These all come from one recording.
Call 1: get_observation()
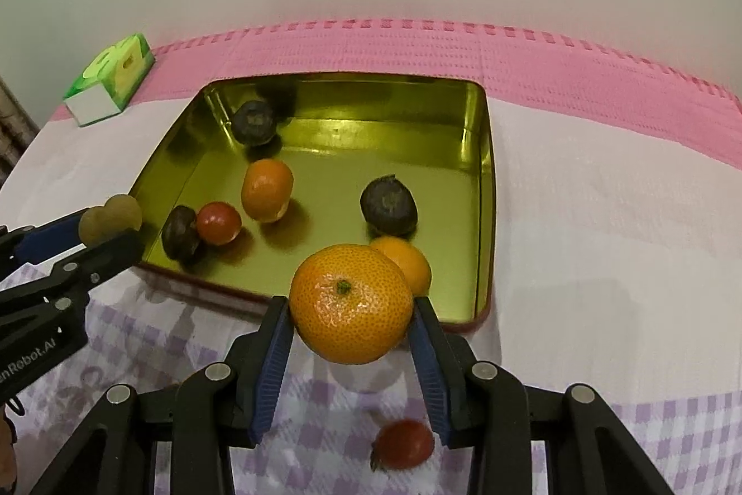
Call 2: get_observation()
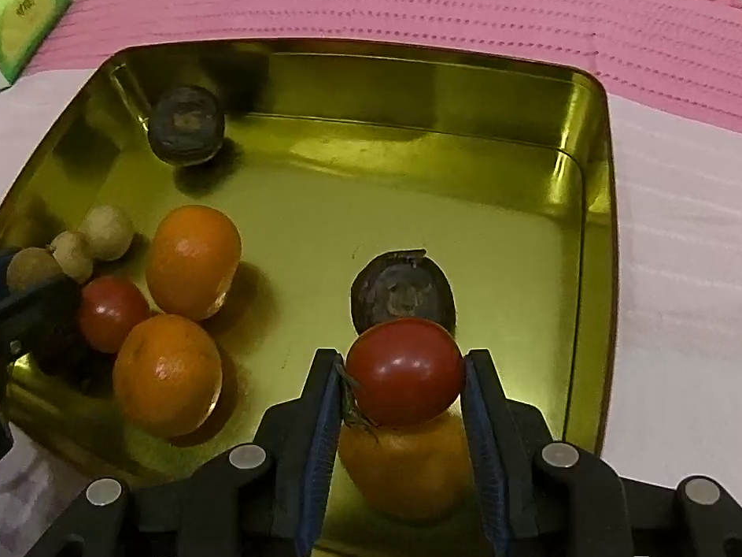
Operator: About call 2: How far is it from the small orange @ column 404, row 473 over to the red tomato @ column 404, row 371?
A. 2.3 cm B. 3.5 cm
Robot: B
